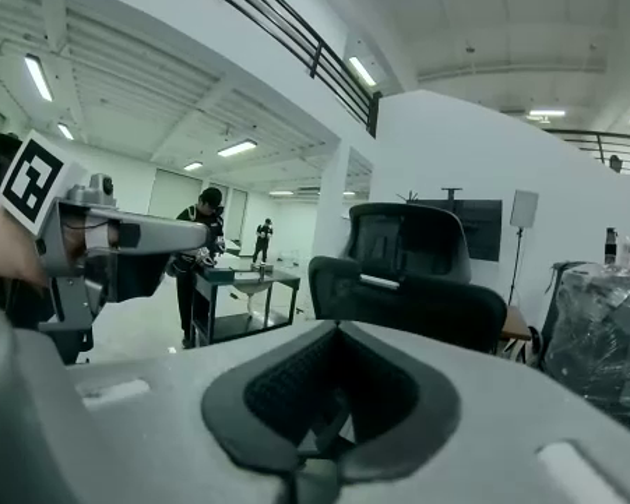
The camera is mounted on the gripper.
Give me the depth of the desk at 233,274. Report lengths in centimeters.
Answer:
Around 185.2 centimeters.
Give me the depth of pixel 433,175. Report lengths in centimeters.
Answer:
Around 243.7 centimeters.
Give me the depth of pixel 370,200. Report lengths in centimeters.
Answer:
Around 310.6 centimeters.
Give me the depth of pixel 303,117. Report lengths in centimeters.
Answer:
Around 201.1 centimeters.
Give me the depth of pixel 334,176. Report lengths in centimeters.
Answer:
Around 249.1 centimeters.
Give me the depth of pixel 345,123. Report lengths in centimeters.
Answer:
Around 235.9 centimeters.
